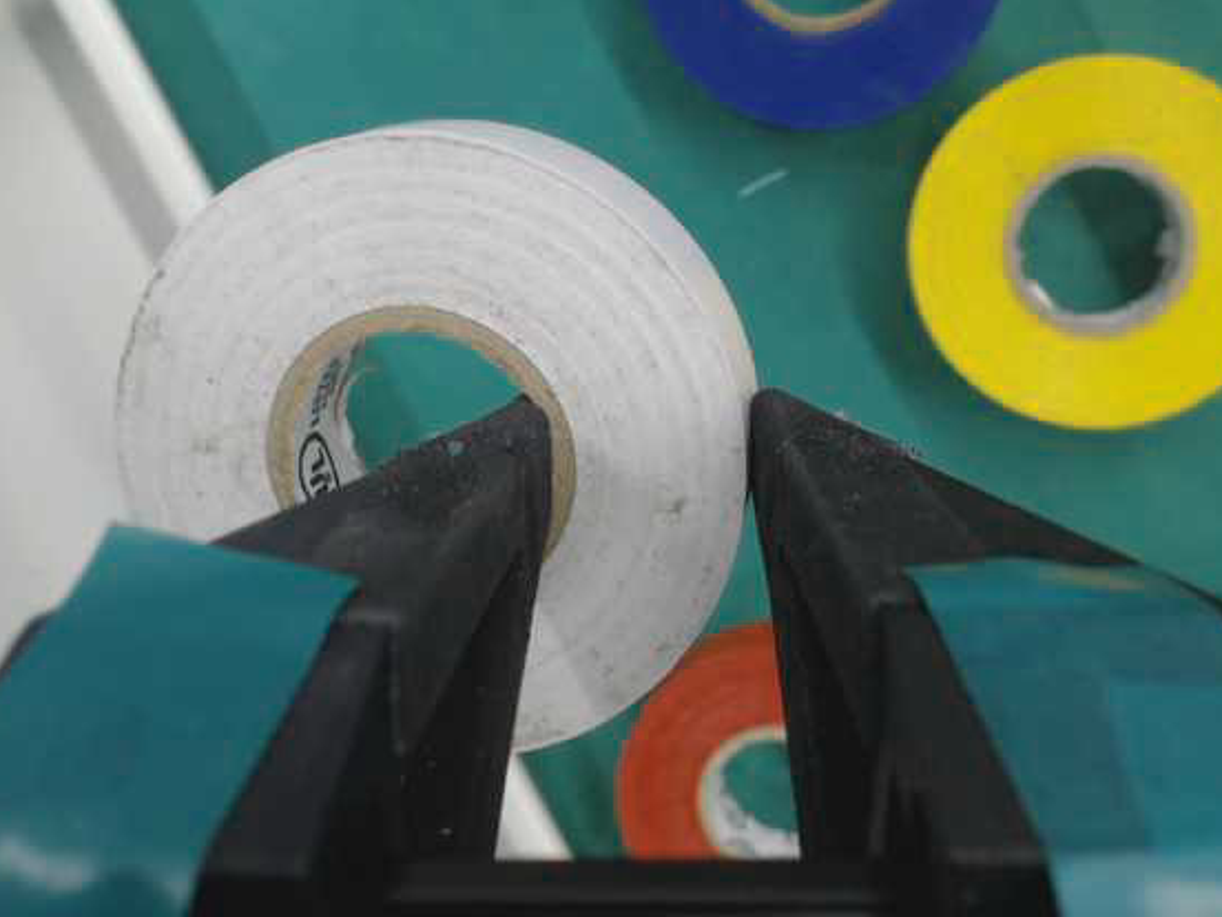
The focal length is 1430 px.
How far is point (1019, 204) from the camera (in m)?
0.284
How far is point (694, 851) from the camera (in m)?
0.326
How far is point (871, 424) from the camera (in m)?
0.316
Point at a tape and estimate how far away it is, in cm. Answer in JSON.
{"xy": [1132, 364], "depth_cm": 28.8}
